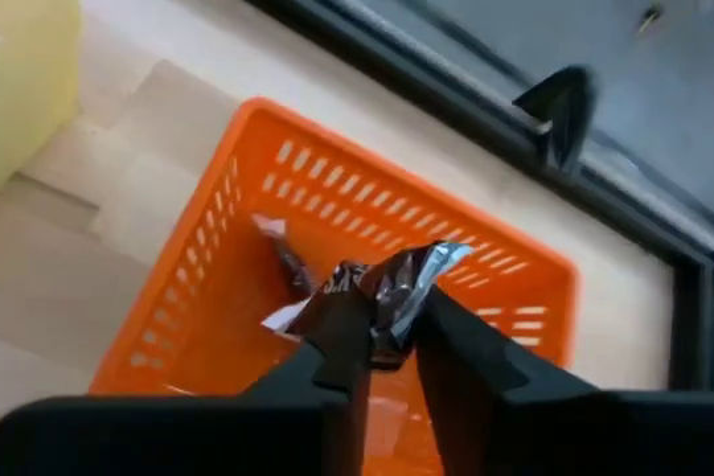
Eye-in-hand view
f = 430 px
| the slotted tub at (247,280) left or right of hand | left |
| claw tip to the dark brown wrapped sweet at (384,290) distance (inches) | 0.4 |
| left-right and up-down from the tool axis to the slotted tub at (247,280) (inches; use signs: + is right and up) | -2.3, -1.0 |
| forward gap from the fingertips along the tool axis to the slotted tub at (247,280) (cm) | 6.9 |
